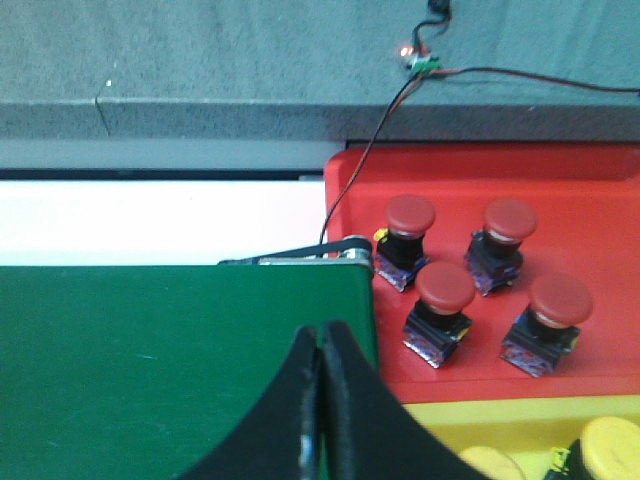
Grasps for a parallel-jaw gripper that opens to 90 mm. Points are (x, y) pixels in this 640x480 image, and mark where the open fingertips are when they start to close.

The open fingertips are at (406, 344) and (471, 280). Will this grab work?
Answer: Yes

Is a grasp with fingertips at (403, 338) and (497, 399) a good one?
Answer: No

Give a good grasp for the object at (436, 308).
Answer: [[396, 296], [483, 324]]

